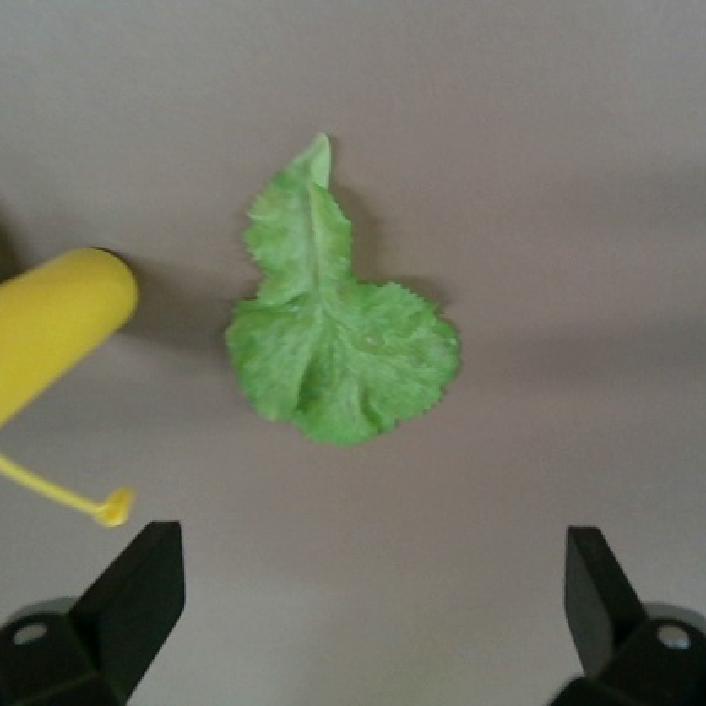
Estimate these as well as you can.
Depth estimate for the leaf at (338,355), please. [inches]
about 14.0 inches
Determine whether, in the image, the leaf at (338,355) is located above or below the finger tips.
above
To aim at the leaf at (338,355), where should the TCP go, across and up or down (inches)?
1.3 inches left, 0.4 inches up
